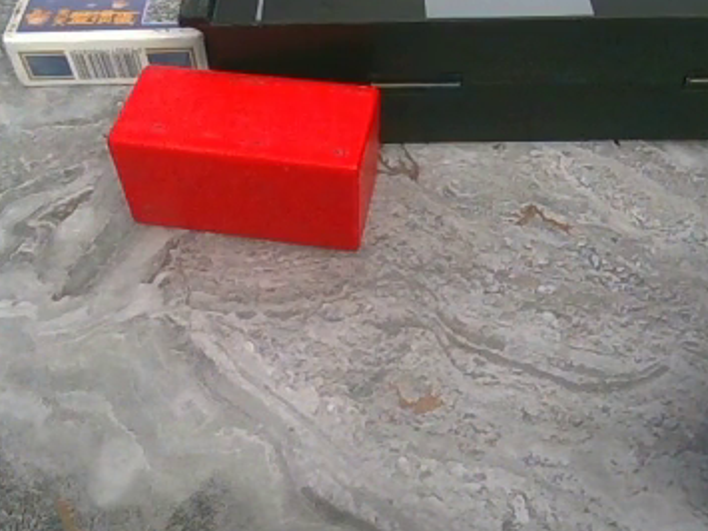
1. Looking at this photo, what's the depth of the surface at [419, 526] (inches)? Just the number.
6.0
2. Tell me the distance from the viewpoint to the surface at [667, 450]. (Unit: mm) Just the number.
163
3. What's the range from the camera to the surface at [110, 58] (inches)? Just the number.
9.1
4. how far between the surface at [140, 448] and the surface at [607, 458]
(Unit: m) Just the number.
0.098
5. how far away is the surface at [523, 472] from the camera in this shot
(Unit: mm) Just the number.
160
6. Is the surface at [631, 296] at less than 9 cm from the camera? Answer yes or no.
no
